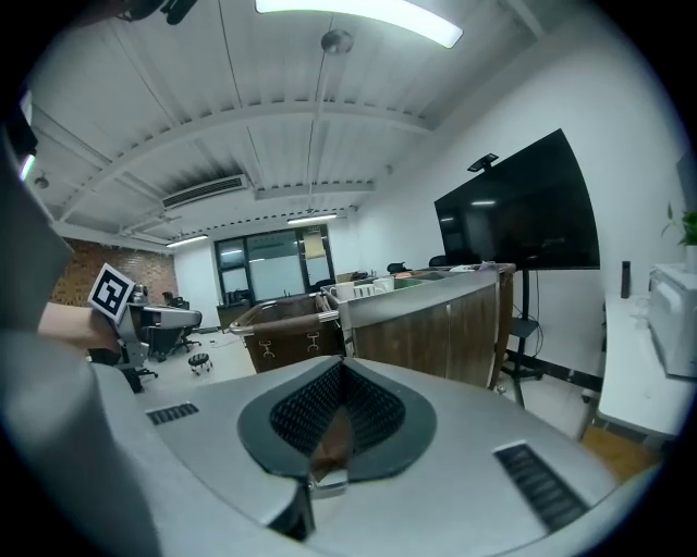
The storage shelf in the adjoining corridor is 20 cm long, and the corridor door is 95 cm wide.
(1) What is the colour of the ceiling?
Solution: The ceiling is white.
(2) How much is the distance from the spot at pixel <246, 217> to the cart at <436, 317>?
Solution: 4.40 m
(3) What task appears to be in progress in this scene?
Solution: Moving a gripper through an office
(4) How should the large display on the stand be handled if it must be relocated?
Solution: Upright, without pressing the panel
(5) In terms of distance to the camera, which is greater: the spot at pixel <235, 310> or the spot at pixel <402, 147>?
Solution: the spot at pixel <235, 310>
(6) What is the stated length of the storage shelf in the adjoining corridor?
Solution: The storage shelf is stated to be 20 cm long.
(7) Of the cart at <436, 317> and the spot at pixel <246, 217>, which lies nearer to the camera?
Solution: the cart at <436, 317>
